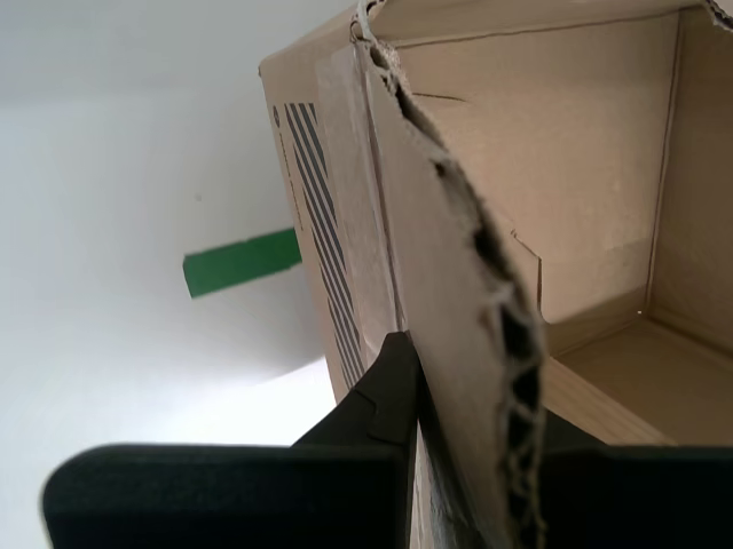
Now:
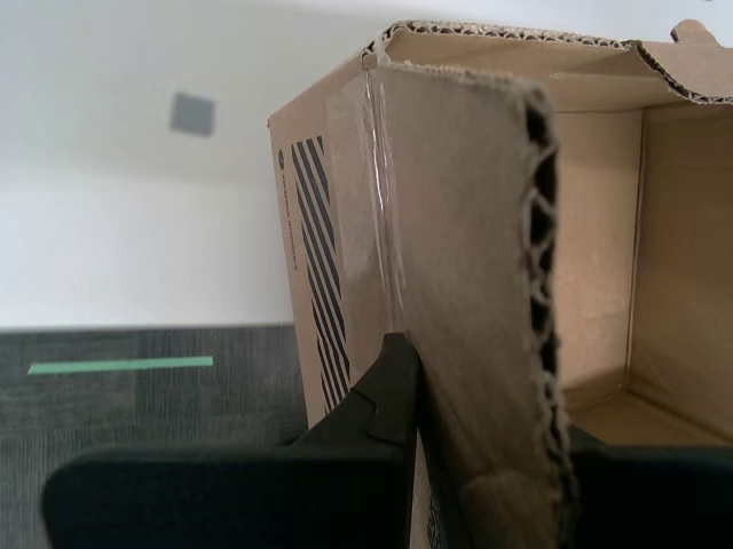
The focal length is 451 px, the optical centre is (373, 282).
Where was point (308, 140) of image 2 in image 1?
moved
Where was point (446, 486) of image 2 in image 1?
on the gripper
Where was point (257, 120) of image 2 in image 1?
out of view
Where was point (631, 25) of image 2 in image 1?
out of view
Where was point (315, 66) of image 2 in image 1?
out of view
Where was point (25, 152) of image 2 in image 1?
out of view
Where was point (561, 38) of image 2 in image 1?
out of view
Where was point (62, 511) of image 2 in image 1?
on the gripper
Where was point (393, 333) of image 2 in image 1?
on the gripper
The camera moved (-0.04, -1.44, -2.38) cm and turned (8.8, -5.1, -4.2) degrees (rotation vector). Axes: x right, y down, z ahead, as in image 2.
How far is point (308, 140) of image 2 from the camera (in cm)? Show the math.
Match in image 1: it moved, so can't triangulate
Depth ≈ 14.2 cm
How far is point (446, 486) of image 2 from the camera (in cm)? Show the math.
Match in image 1: it moves with the camera, so can't triangulate
Depth ≈ 8.0 cm
